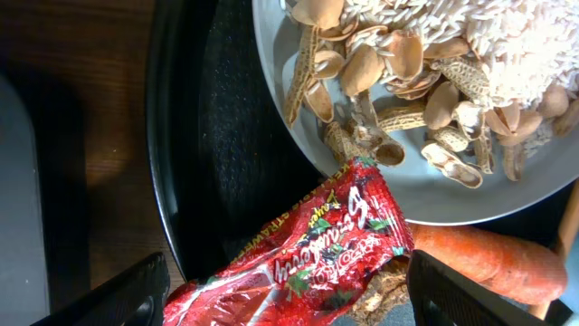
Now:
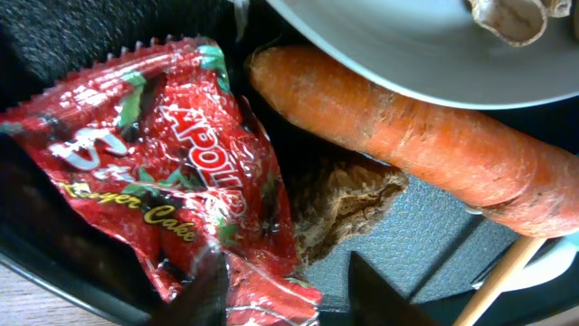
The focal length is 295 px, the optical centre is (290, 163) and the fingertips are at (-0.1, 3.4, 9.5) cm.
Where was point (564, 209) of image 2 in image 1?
[531, 281]
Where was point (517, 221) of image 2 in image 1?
[505, 291]
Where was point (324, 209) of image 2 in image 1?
[377, 285]
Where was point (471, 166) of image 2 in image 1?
[459, 256]
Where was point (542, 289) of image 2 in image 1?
out of view
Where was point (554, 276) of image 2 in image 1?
out of view
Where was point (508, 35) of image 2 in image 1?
[466, 182]
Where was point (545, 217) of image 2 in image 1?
[521, 288]
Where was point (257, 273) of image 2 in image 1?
out of view
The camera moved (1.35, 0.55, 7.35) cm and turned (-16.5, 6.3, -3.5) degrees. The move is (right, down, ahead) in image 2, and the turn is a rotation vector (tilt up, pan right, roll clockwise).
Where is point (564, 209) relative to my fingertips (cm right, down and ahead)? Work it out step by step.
In image 1: (531, 281)
Lens distortion: small
Without the rotation = (531, 281) rotated by (16.5, -6.3, 3.5) degrees = (463, 197)
Shift in x = 463 - 564 = -101 px
Pixels from centre = 463 - 290 = 173 px
Depth = (focal length * move right - pixels from centre * move ahead) / shift = (295 * 1.35 - 173 * 7.35) / (-101) = (398.25 - 1271.55) / (-101) = -873.3 / (-101) = 8.6 cm
Right of the camera = (x - centre x) * depth / focal length = (564 - 290) * 8.6 / 295 = 8.0 cm
Down from the camera = (y - centre y) * depth / focal length = (209 - 163) * 8.6 / 295 = 1.3 cm
Offset = (right, down, depth) - fingertips = (8.0, 1.3, 8.6) - (-0.1, 3.4, 9.5) = (8.1, -2.1, -0.9) cm
Would closing now pinch that exact spot? no
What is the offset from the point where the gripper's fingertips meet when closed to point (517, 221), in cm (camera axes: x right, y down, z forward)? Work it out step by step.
In image 1: (505, 291)
Lens distortion: small
Without the rotation = (505, 291) rotated by (16.5, -6.3, 3.5) degrees = (440, 204)
Shift in x = 440 - 517 = -77 px
Pixels from centre = 440 - 290 = 150 px
Depth = (focal length * move right - pixels from centre * move ahead) / shift = (295 * 1.35 - 150 * 7.35) / (-77) = (398.25 - 1102.5) / (-77) = -704.25 / (-77) = 9.1 cm
Right of the camera = (x - centre x) * depth / focal length = (517 - 290) * 9.1 / 295 = 7.0 cm
Down from the camera = (y - centre y) * depth / focal length = (221 - 163) * 9.1 / 295 = 1.8 cm
Offset = (right, down, depth) - fingertips = (7.0, 1.8, 9.1) - (-0.1, 3.4, 9.5) = (7.1, -1.6, -0.4) cm
Would closing now pinch that exact spot? no
